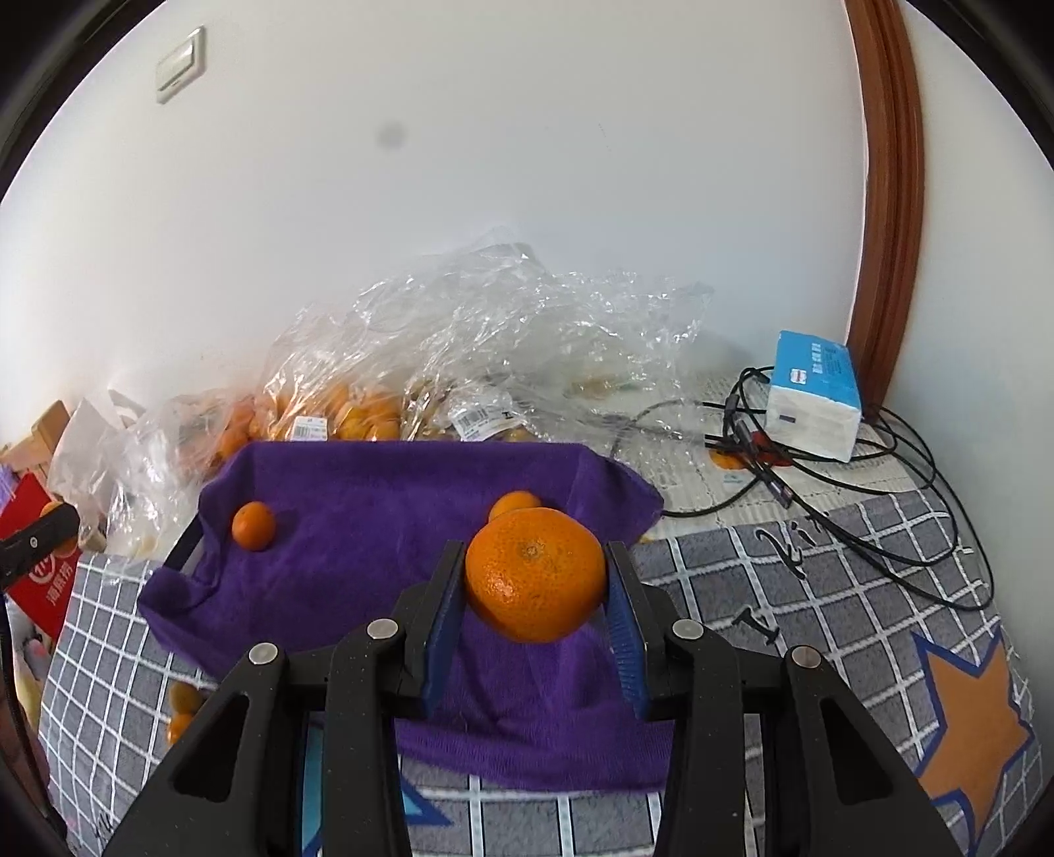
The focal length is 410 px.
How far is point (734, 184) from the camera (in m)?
0.307
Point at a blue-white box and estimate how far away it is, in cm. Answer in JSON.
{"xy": [817, 396], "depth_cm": 27.0}
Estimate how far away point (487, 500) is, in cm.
29.0
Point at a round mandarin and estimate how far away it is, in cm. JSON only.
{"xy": [535, 584], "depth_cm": 9.7}
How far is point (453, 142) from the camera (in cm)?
29.2
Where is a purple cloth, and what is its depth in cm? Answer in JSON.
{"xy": [369, 528], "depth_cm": 28.0}
